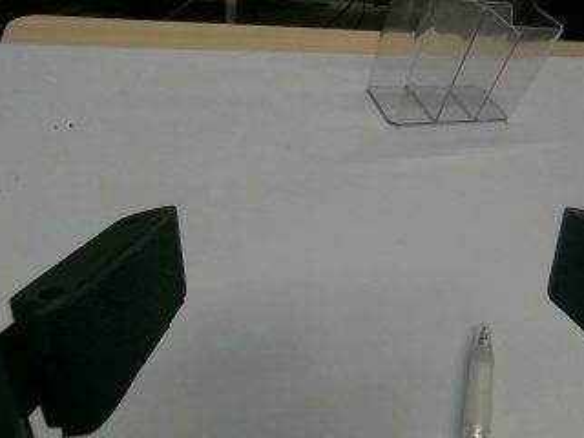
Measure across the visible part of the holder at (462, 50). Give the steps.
Physical size ≈ 13.4 cm
Opposite edges: (375, 62), (541, 62)
Apparent size = 541 - 375 = 166 px
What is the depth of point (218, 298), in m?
0.20
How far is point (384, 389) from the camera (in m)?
0.18
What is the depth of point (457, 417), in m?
0.18
